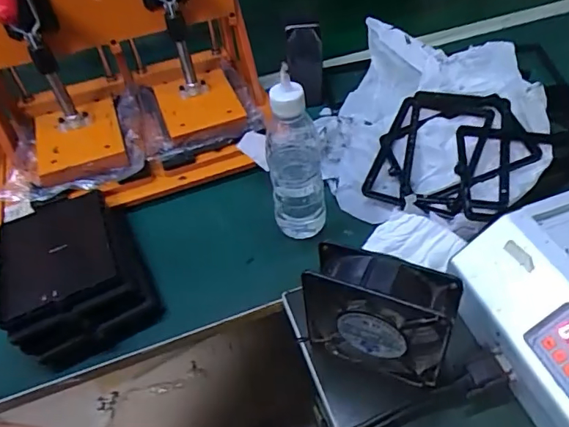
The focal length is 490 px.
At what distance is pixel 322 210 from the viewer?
557mm

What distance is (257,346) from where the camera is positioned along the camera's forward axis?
1345mm

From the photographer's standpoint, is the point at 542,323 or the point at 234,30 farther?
the point at 234,30

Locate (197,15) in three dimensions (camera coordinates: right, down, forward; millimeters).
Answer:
(-120, -277, 692)

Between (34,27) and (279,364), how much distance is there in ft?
3.37

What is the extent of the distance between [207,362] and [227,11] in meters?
0.96

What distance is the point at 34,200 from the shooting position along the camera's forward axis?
61.0cm

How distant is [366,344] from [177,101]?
45.4 centimetres

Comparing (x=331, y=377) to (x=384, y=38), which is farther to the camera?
(x=384, y=38)

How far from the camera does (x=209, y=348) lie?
134.7 centimetres

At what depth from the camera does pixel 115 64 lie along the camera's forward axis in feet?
2.38

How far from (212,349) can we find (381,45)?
958mm

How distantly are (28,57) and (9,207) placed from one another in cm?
17.8

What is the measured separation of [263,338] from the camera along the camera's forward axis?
1.34 m

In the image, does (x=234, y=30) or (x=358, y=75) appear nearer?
(x=234, y=30)

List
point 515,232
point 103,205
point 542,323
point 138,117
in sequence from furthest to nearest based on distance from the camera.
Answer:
point 138,117
point 103,205
point 515,232
point 542,323

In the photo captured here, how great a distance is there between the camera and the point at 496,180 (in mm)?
556

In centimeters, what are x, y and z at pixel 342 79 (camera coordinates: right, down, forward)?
(10.2, -23.3, 84.6)

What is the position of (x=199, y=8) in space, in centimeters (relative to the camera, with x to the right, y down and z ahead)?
(-11.7, -28.2, 68.2)

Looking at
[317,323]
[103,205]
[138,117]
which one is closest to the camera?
[317,323]

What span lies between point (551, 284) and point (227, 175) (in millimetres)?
421

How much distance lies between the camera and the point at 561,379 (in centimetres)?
32.6

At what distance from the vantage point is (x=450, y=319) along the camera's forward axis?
33.9 cm
